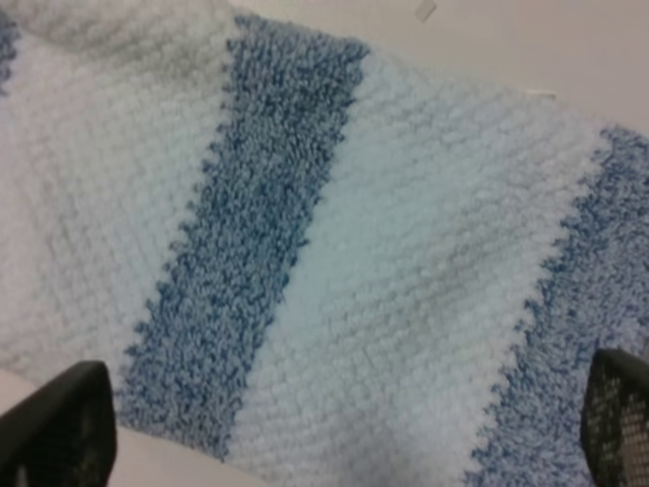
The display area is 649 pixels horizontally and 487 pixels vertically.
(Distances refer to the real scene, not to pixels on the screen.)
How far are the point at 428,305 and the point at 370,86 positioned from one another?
0.282ft

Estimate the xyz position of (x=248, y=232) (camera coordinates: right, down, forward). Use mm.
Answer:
(-31, -5, 241)

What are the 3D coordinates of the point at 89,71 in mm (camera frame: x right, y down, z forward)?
(-93, -68, 245)

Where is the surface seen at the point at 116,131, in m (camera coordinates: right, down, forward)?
(-0.083, -0.045, 0.243)

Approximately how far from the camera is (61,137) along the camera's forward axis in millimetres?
246

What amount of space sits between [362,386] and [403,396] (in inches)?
0.67

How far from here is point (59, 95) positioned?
0.809 feet

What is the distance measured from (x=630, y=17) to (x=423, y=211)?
4.73 inches

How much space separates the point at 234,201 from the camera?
242 mm

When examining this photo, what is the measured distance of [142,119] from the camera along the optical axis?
0.794 ft

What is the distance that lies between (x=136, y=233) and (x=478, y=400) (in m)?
0.146

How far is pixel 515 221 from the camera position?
0.764 ft

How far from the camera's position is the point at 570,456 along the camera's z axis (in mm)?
225

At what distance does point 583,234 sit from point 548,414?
2.66 inches

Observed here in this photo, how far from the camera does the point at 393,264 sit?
0.769 feet

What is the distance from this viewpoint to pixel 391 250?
0.235 meters

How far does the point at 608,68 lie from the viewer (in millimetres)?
255

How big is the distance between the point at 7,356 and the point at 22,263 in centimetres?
3.7
